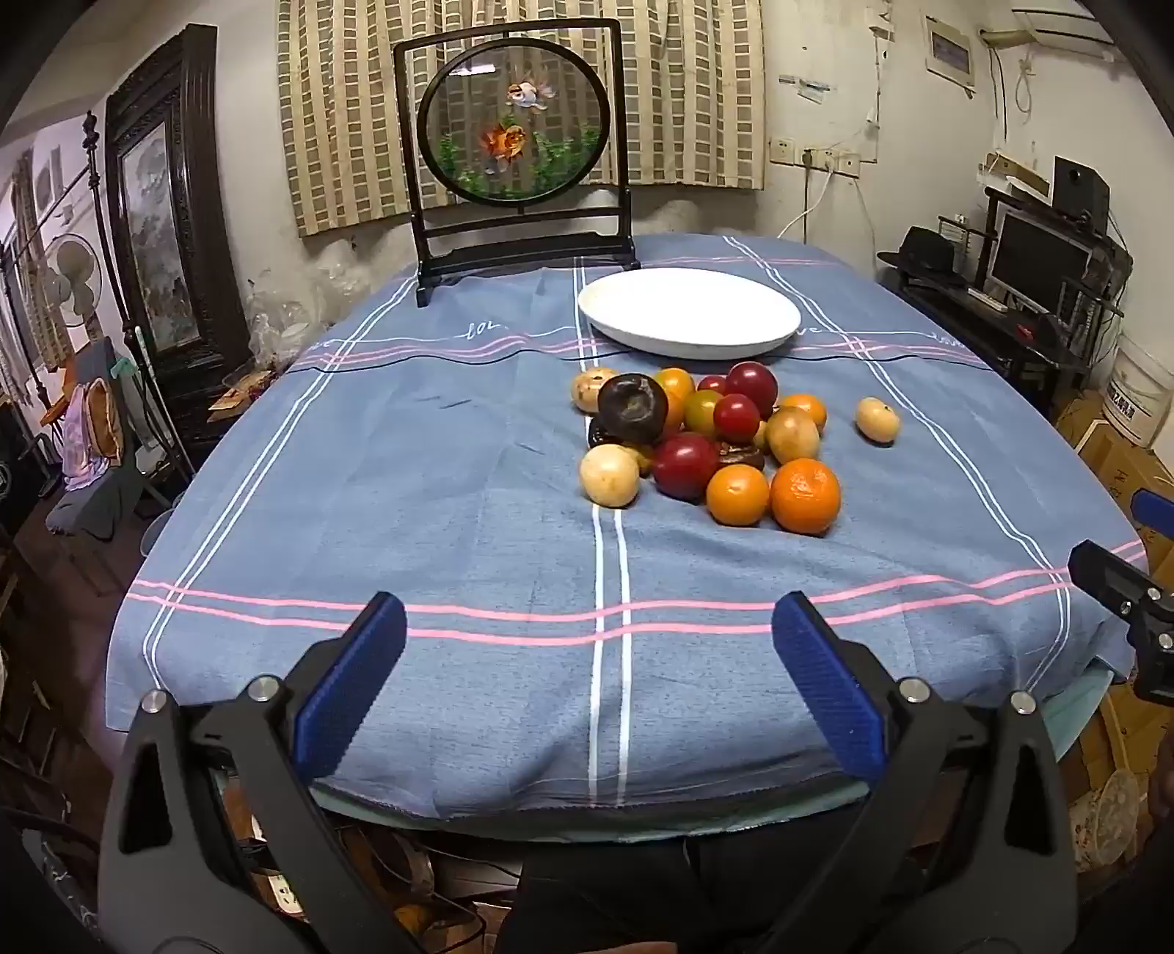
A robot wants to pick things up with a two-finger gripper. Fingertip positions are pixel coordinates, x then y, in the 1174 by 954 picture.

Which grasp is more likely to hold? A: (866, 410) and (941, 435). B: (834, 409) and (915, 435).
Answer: B

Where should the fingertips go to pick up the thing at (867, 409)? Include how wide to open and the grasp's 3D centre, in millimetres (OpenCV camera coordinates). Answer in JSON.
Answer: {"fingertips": [[834, 415], [915, 435]], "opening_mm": 76, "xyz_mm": [238, -33, 316]}

